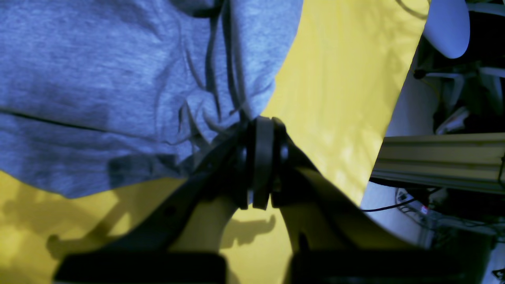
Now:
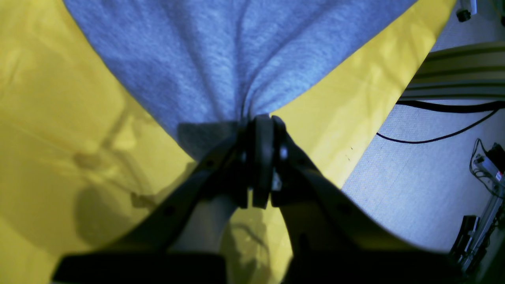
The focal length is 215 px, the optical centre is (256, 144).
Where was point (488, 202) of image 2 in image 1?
[419, 235]
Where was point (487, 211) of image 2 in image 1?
[418, 243]
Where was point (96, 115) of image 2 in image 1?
out of view
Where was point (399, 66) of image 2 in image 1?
[358, 169]
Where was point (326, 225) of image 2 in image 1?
on the gripper
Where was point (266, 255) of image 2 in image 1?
out of view
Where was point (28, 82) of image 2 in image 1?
out of view
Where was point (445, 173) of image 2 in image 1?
[380, 213]
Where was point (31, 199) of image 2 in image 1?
out of view
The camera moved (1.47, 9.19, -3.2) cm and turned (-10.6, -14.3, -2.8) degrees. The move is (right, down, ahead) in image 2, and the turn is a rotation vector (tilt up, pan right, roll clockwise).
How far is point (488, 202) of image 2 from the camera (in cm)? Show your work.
In image 1: (419, 235)
Lens distortion: too large to triangulate
Depth by eye ≈ 144.0 cm
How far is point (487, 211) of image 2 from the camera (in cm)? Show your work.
In image 1: (418, 243)
Lens distortion: too large to triangulate
Depth by eye ≈ 145.7 cm
